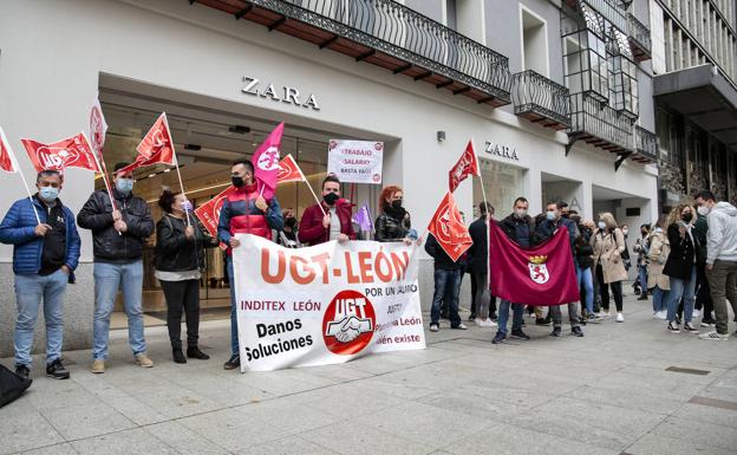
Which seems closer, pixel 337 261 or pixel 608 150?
pixel 337 261

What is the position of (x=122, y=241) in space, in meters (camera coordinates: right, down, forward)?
(-2.61, 0.15, 5.45)

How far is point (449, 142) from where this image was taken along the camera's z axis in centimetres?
1245

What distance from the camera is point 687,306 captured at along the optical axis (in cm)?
847

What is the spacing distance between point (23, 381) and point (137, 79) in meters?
4.54

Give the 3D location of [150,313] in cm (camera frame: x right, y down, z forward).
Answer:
(-421, 167, 995)

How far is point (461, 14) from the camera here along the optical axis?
1395 centimetres

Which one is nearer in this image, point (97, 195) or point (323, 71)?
point (97, 195)

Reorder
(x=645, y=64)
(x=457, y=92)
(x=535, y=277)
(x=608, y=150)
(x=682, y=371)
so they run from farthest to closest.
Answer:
1. (x=645, y=64)
2. (x=608, y=150)
3. (x=457, y=92)
4. (x=535, y=277)
5. (x=682, y=371)

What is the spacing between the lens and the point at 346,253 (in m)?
6.20

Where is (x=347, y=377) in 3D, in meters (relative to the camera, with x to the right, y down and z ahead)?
(-0.21, 1.52, 5.23)

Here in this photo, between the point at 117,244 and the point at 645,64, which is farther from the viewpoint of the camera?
the point at 645,64

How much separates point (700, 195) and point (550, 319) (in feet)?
10.2

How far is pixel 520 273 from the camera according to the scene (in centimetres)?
743

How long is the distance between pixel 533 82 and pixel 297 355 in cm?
1218

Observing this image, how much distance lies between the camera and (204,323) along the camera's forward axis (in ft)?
29.4

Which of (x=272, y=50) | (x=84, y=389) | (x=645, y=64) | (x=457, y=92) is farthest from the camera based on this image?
(x=645, y=64)

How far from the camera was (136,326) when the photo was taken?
18.6 feet

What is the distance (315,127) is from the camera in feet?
32.9

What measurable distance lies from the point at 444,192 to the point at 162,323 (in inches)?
267

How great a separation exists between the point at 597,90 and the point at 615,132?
88.6 inches

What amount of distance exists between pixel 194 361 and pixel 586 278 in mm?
6916

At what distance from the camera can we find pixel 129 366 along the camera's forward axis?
5.62 meters
